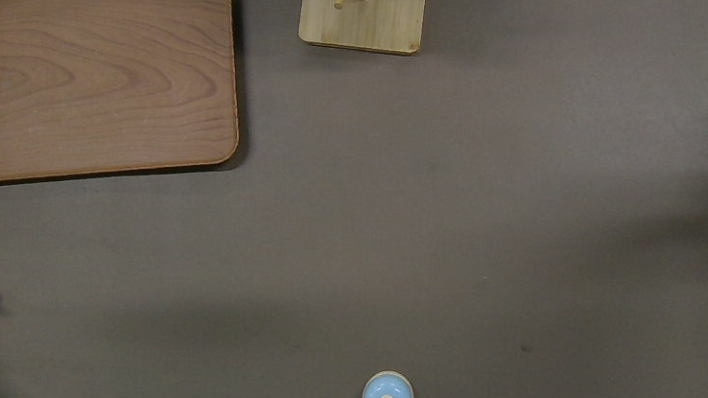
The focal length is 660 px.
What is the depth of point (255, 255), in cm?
84.6
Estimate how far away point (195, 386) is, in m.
0.832
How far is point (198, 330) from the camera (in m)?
0.839
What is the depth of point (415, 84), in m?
0.872
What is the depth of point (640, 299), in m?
0.843
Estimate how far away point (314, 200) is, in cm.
85.1
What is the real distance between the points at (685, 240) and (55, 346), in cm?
81.4
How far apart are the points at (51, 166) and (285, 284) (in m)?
0.338
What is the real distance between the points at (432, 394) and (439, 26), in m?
0.481
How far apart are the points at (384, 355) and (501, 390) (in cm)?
15.6
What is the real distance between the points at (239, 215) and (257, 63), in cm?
20.3
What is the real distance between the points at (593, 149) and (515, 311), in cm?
23.4
